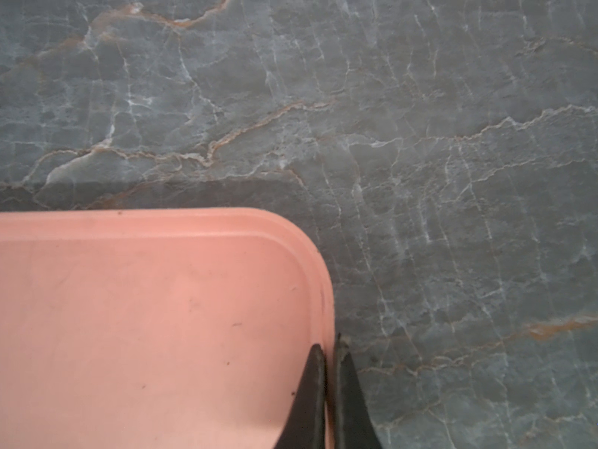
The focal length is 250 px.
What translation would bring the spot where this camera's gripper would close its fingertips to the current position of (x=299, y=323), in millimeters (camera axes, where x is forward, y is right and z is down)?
(8, -10, -10)

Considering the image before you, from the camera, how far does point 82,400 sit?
111 mm

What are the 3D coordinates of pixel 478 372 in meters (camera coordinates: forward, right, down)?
(0.097, 0.073, 0.057)

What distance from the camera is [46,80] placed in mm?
133

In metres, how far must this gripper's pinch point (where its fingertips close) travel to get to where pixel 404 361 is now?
0.034

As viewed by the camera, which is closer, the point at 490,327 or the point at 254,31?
the point at 490,327

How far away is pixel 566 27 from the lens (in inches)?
4.12

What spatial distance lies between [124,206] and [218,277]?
5.3 cm

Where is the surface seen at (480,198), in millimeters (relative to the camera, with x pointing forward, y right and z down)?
(103, 80, -11)

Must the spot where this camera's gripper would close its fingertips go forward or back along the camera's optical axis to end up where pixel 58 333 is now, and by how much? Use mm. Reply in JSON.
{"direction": "forward", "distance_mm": 19}

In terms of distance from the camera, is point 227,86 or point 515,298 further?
point 227,86

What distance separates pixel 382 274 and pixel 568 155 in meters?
0.099

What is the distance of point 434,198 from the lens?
10.5 cm

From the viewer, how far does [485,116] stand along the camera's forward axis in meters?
0.106

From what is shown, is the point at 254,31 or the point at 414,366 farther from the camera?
the point at 254,31

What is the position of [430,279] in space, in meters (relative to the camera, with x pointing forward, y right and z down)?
(0.102, 0.056, 0.022)

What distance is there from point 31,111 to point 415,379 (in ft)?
0.670

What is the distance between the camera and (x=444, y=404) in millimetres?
98

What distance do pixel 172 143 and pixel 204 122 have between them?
0.017 metres

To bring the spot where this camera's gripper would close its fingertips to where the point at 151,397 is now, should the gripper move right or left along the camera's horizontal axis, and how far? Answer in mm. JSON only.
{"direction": "left", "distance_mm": 67}

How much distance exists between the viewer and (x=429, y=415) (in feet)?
0.321

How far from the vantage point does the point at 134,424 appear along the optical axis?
4.23 inches

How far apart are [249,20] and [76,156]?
99mm

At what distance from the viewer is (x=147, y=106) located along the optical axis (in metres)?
0.126
